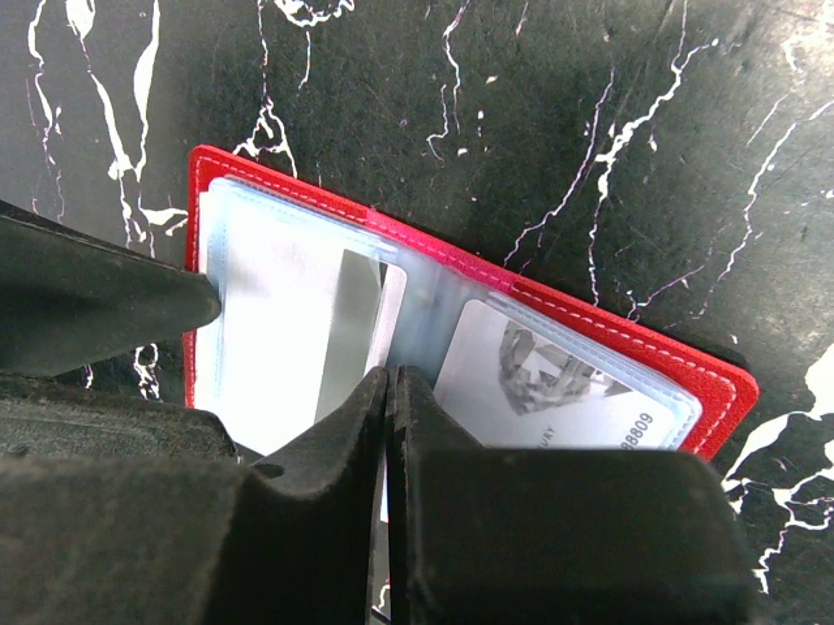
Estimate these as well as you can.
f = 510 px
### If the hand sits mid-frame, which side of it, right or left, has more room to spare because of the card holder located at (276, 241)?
right

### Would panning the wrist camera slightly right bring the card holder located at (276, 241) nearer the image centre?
no

